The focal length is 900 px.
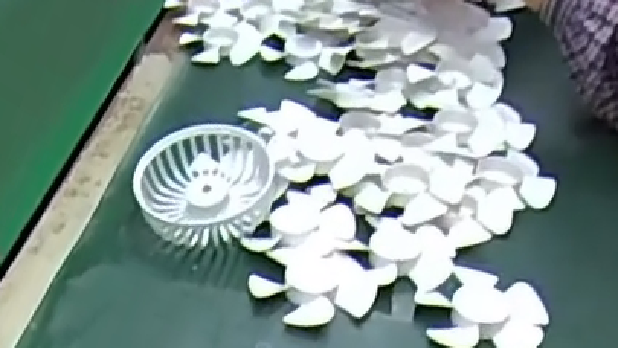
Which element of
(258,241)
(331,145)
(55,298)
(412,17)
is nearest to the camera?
(55,298)

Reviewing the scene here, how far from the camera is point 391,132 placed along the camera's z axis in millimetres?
670

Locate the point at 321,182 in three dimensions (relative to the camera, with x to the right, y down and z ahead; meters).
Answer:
(0.008, 0.006, 0.619)

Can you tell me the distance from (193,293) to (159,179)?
9.5cm

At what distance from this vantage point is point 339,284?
1.754 feet

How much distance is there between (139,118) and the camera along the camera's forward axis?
0.692 m

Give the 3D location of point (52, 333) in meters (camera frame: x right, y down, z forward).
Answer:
(-0.143, 0.089, 0.496)

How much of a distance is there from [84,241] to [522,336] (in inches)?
10.38

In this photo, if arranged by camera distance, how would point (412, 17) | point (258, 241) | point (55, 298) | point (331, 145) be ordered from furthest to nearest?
point (412, 17) → point (331, 145) → point (258, 241) → point (55, 298)

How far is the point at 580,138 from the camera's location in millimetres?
721

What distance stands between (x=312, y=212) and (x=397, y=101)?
16.8 cm

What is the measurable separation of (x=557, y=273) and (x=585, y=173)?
174 mm

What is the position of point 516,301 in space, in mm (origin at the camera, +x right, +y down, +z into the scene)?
(117, 72, 532)

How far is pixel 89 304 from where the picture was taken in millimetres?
516

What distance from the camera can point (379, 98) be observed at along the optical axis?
0.718m

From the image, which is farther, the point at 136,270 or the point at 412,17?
the point at 412,17

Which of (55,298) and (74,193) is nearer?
(55,298)

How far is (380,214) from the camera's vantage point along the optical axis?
1.948 feet

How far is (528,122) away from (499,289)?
20.4 cm

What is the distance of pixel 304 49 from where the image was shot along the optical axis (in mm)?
771

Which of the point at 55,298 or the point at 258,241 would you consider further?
the point at 258,241

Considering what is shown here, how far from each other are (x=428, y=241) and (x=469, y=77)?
0.198m

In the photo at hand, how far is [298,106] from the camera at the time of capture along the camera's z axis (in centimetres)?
69.4
